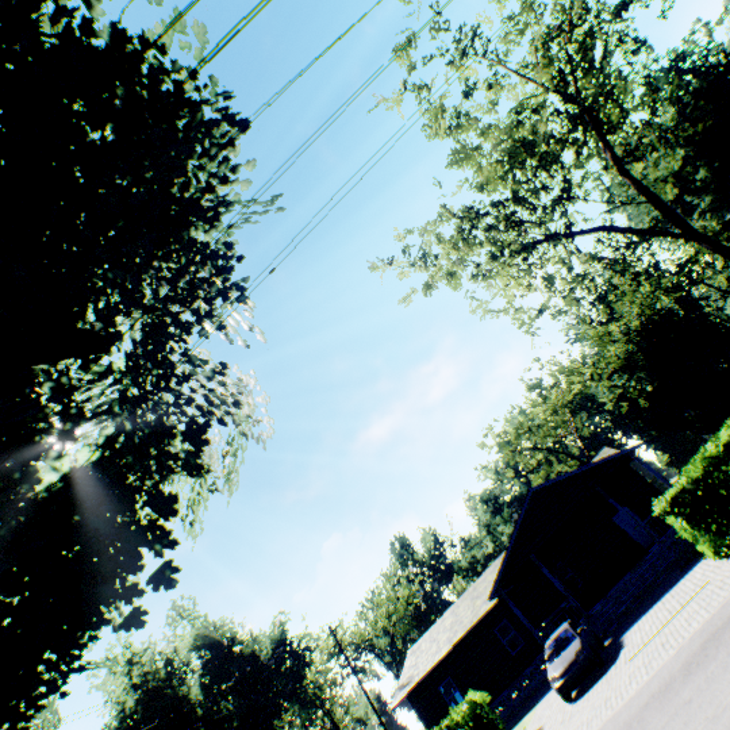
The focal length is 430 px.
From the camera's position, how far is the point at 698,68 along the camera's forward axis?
159 feet

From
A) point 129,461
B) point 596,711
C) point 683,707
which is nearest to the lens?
point 683,707

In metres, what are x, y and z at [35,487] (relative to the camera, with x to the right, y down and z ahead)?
(-6.95, 2.55, 9.66)

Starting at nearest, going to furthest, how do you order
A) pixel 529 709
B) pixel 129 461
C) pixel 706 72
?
pixel 129 461
pixel 529 709
pixel 706 72

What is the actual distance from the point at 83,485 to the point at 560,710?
17.5 meters

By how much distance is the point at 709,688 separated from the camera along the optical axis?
288 inches

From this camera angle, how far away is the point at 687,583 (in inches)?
594

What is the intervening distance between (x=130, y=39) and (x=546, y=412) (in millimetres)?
65083

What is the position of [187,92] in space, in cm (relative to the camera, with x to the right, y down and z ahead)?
(-402, -623, 973)

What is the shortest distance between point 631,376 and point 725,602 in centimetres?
4709

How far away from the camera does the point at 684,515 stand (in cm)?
1347

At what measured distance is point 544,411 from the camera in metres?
65.4

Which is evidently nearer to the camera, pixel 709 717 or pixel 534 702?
pixel 709 717

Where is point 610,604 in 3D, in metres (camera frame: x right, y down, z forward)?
(11.51, 11.12, 20.26)

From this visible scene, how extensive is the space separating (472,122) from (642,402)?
44482mm

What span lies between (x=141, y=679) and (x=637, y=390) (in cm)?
7475

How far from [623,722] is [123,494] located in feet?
39.6

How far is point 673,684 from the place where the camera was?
873cm

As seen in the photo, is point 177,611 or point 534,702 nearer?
point 534,702

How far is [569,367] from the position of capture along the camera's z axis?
6764 centimetres

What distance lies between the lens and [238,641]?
68647 millimetres

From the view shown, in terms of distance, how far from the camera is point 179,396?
9.91 metres

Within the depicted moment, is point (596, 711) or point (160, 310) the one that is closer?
point (160, 310)
